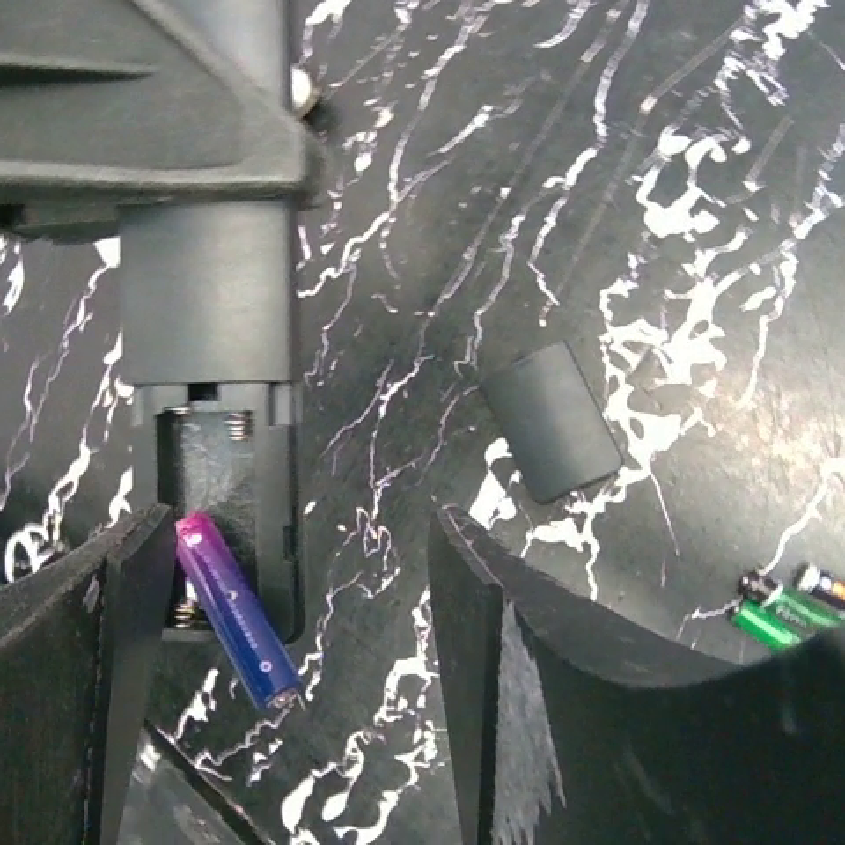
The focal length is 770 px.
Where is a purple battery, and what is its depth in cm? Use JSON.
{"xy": [206, 562], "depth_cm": 15.4}
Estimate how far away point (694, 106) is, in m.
0.29
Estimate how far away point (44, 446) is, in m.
0.42
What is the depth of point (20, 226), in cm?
17.9
